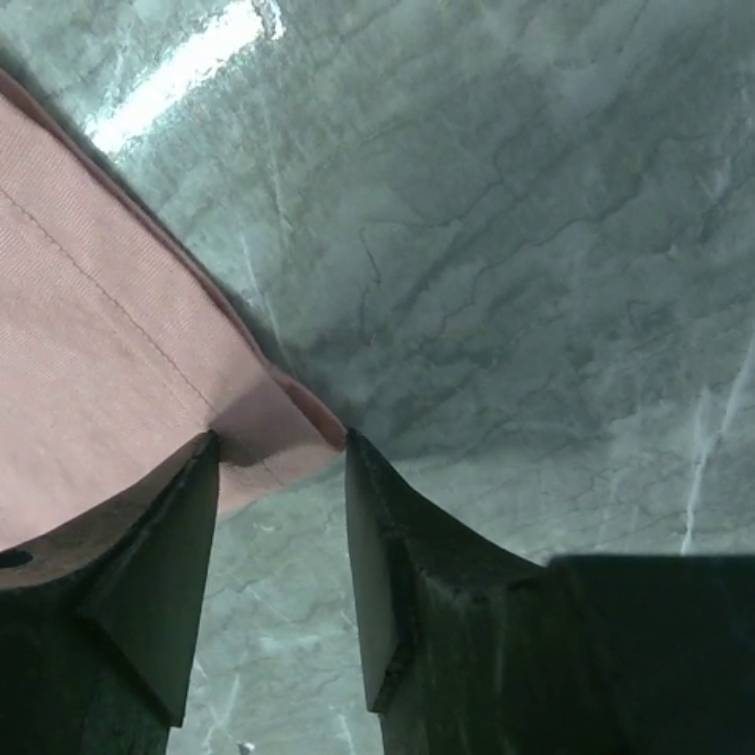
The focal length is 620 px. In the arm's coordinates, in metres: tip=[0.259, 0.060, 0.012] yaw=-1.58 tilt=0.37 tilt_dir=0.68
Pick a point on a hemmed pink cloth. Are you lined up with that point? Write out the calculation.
Hemmed pink cloth: pixel (8, 345)
Going straight down, the gripper lands at: (282, 444)
Offset right in the image ≈ -0.071 m
Offset up in the image ≈ 0.018 m
Image right, in the arm's axes = (cos(yaw), sin(yaw)) = (cos(-1.58), sin(-1.58)) = (-0.009, -1.000)
Image up, in the arm's axes = (-sin(yaw), cos(yaw)) = (1.000, -0.009)
Move = offset right * image right + offset up * image up = -0.071 * (-0.009, -1.000) + 0.018 * (1.000, -0.009) = (0.019, 0.071) m
Target = tip + move = (0.259, 0.060) + (0.019, 0.071) = (0.278, 0.131) m
Length of the move = sqrt(0.019^2 + 0.071^2) = 0.073 m
Lined up (within 0.02 m)? 0.073 >= 0.02, so no
